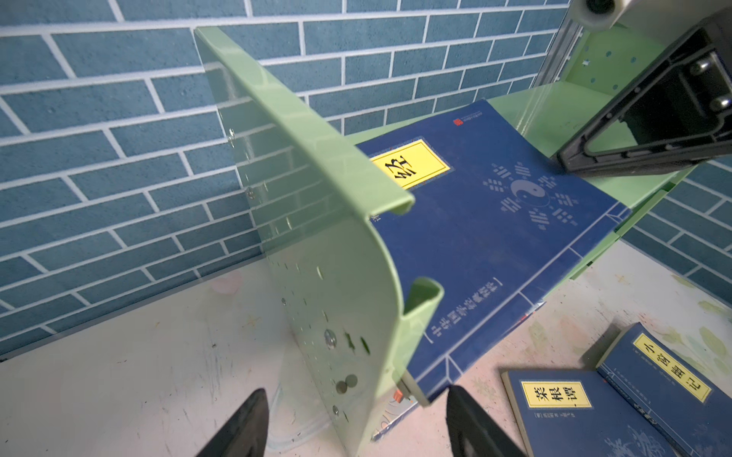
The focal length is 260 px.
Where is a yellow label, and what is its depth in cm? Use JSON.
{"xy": [410, 164], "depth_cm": 16.4}
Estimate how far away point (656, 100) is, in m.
0.16
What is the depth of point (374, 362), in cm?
7.8
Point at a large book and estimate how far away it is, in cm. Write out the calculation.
Position in the image: (504, 222)
Edges: (378, 136), (534, 310)
Apparent size = √((534 − 378)² + (310 − 136)²) = 234 px
Physical size ≈ 13.1 cm
Distance = focal length × physical size ÷ apparent size = 260 × 13.1 ÷ 234 = 14.6 cm
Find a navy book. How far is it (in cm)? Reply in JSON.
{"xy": [641, 376], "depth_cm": 38.0}
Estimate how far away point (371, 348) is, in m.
0.07
